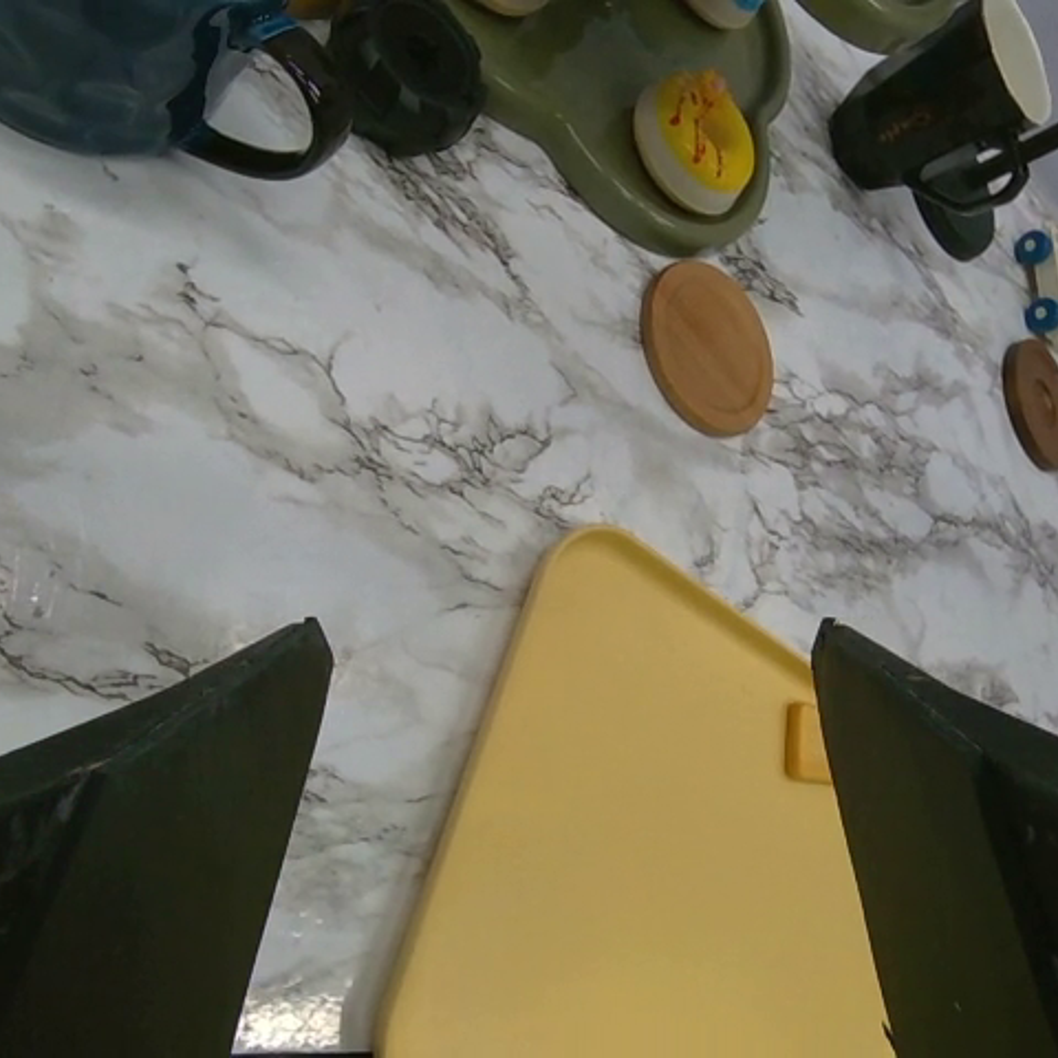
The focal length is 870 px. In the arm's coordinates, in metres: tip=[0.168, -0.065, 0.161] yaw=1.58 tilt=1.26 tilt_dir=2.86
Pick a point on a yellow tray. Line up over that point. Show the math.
Yellow tray: pixel (640, 893)
Spot straight below the gripper: (258, 706)
Offset right in the picture ≈ 0.156 m
Offset up in the picture ≈ -0.065 m
Picture right, in the arm's axes = (cos(yaw), sin(yaw)) = (cos(1.58), sin(1.58)) = (-0.009, 1.000)
Picture up, in the arm's axes = (-sin(yaw), cos(yaw)) = (-1.000, -0.009)
Move = offset right × picture right + offset up × picture up = 0.156 × (-0.009, 1.000) + (-0.065) × (-1.000, -0.009) = (0.064, 0.157) m
New position = tip + move = (0.168, -0.065) + (0.064, 0.157) = (0.232, 0.092) m
Distance to move = √(0.064² + 0.157²) = 0.170 m
Lined up before moving (within 0.02 m)? 0.170 ≥ 0.02, so no
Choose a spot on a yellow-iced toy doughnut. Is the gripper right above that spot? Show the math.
Yellow-iced toy doughnut: pixel (691, 122)
Spot straight below the gripper: (258, 706)
Offset right in the picture ≈ 0.162 m
Offset up in the picture ≈ 0.279 m
Picture right, in the arm's axes = (cos(yaw), sin(yaw)) = (cos(1.58), sin(1.58)) = (-0.009, 1.000)
Picture up, in the arm's axes = (-sin(yaw), cos(yaw)) = (-1.000, -0.009)
Move = offset right × picture right + offset up × picture up = 0.162 × (-0.009, 1.000) + 0.279 × (-1.000, -0.009) = (-0.280, 0.159) m
New position = tip + move = (0.168, -0.065) + (-0.280, 0.159) = (-0.112, 0.094) m
Distance to move = √((-0.280)² + 0.159²) = 0.322 m
Lined up (within 0.02 m)? 0.322 ≥ 0.02, so no
